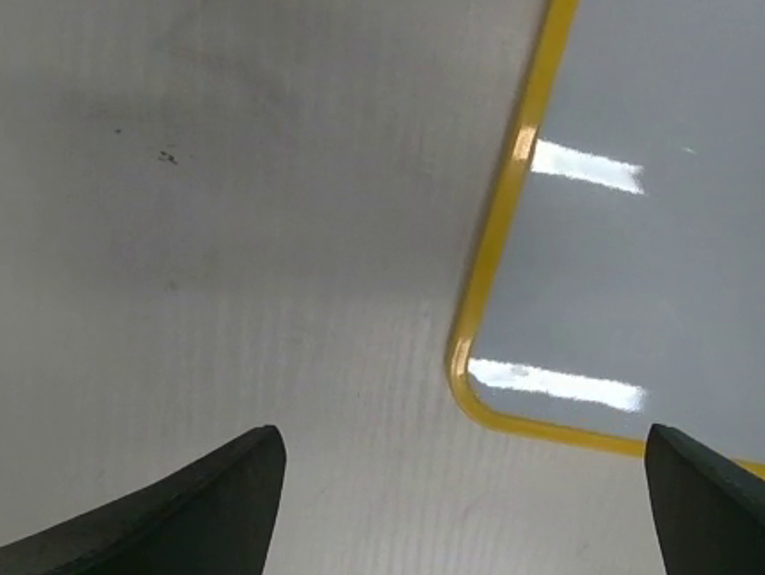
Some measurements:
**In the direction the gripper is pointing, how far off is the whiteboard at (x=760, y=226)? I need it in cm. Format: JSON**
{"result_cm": 7}

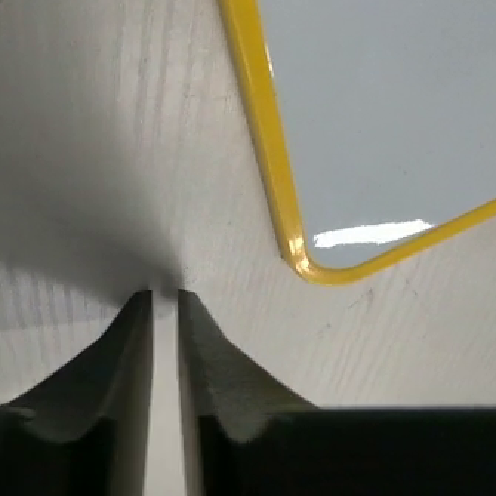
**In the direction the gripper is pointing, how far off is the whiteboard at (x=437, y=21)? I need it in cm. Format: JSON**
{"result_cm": 3}

